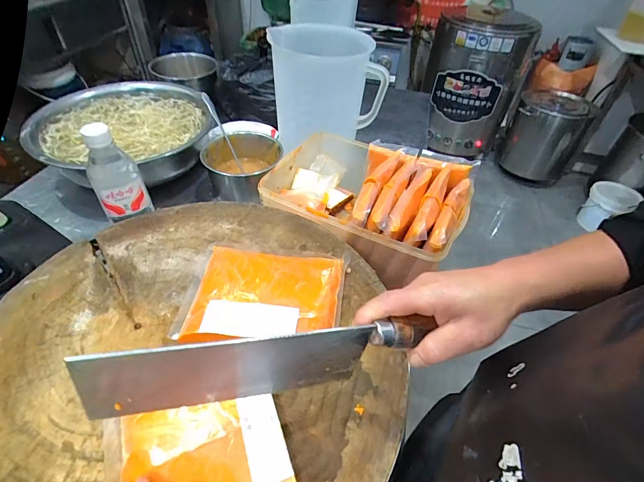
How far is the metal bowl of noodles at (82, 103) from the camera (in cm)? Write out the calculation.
Endpoints: (20, 130), (215, 126)
Real size ≈ 40.6 cm
Apparent size = √((215 - 20)² + (130 - 126)²) = 195 px
Focal length ≈ 350 px
Distance from the camera = focal length × real size / apparent size = 350 × 40.6 / 195 = 72.9 cm
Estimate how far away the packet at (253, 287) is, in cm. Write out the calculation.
Endpoints: (182, 303), (341, 302)
Real size ≈ 19.0 cm
Apparent size = √((341 - 182)² + (303 - 302)²) = 159 px
Distance from the camera = focal length × real size / apparent size = 350 × 19.0 / 159 = 41.8 cm
